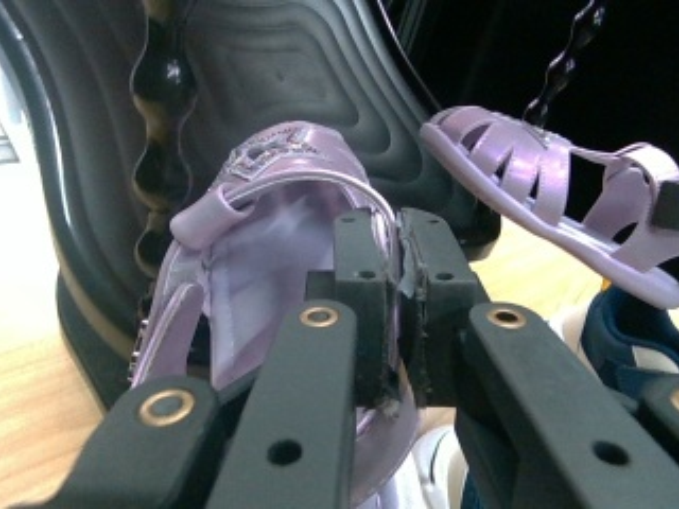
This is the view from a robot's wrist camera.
Between pixel (81, 314) and pixel (117, 79), which is nearer the lens? Answer in a sentence. Pixel (117, 79) sits closer.
Okay, pixel (225, 54) versus pixel (298, 291): which one's closer to the camera? Answer in a sentence. That would be pixel (298, 291).
how far away is pixel (656, 367) from the camera in this shot
Tell me briefly. Roughly 272 mm from the viewpoint.
